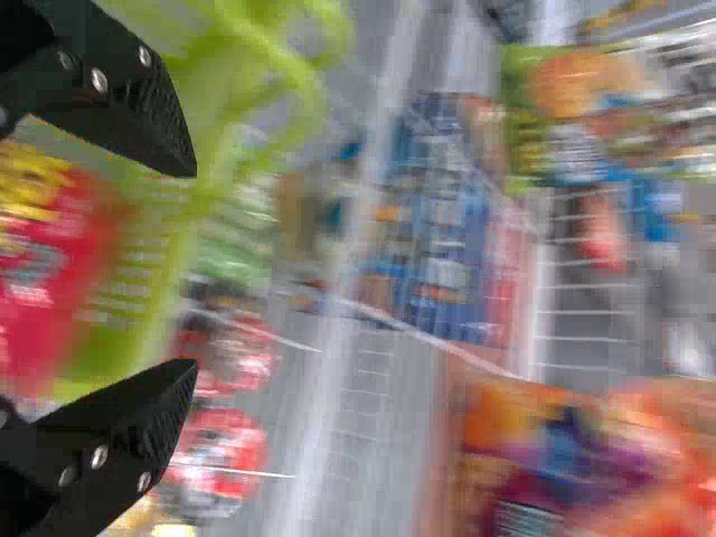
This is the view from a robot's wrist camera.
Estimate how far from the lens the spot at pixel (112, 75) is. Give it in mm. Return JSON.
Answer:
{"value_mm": 108}
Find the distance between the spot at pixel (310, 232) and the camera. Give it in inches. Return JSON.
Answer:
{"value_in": 20.3}
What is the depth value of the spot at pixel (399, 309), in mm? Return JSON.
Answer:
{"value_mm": 452}
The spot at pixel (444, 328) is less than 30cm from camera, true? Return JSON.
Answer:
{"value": false}
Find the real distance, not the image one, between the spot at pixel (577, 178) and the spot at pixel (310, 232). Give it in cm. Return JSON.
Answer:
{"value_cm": 28.6}
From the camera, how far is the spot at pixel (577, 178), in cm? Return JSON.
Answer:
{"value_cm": 41.0}
